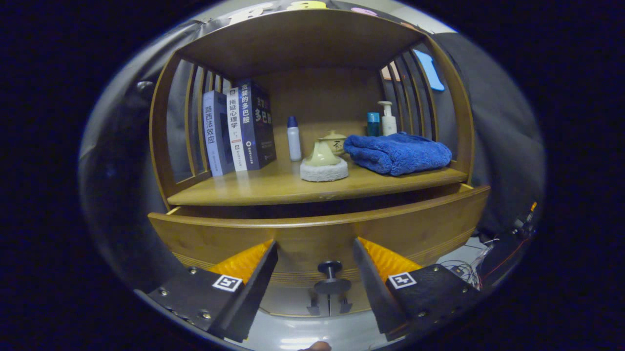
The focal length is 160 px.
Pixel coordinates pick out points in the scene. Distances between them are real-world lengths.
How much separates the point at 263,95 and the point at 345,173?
37.7cm

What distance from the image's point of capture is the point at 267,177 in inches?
10.88

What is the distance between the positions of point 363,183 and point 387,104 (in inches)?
14.05

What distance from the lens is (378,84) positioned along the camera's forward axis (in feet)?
1.448

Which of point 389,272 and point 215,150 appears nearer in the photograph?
point 389,272

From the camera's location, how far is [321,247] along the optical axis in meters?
0.140

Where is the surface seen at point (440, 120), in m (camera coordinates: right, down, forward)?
(0.605, -0.344, 0.542)

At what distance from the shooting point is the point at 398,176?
0.711ft

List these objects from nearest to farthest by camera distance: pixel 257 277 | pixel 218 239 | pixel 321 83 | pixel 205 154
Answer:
pixel 257 277 < pixel 218 239 < pixel 205 154 < pixel 321 83

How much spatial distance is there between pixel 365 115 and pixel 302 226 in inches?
19.68

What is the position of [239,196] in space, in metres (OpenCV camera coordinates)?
(-0.101, 0.022, 0.193)

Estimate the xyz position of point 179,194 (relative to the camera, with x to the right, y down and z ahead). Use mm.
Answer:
(-249, 25, 211)

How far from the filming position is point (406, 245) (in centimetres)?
14.7

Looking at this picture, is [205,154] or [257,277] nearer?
[257,277]

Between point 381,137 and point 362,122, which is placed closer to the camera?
point 381,137

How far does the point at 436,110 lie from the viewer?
241mm

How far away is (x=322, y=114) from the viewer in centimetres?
48.2

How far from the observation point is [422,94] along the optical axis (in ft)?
0.881

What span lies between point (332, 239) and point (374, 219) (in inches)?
1.75

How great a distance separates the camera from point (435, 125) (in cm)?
25.4

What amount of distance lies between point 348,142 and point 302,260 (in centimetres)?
27.9

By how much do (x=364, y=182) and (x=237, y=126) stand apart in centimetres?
32.4

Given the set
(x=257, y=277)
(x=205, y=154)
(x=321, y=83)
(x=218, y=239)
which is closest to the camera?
(x=257, y=277)
